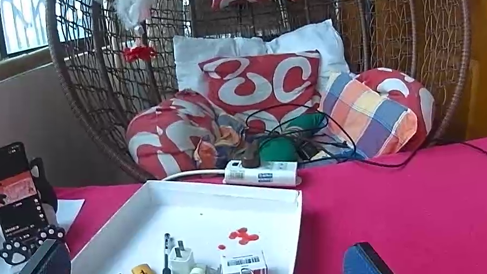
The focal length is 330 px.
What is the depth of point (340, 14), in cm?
101.2
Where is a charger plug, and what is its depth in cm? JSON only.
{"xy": [181, 260], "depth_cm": 37.4}
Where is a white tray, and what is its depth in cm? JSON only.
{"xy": [263, 201], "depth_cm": 48.2}
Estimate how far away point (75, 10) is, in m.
0.683
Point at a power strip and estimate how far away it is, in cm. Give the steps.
Location: (261, 172)
Edge pixels: (223, 173), (297, 174)
Size in the image = sqrt((297 - 223)**2 + (174 - 173)**2) = 74 px
True size ~ 12.6 cm
Distance from the camera = focal length * true size / size in the image = 330 * 12.6 / 74 = 56.2 cm
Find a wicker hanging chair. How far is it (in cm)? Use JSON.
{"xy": [253, 19], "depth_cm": 113.1}
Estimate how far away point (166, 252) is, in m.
0.413
